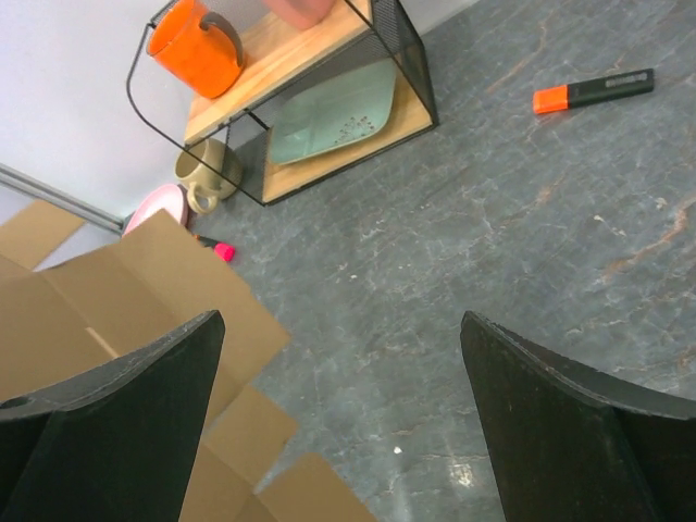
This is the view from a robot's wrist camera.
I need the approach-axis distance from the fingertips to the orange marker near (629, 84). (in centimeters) 30.8 cm.
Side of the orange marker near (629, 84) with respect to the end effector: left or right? Right.
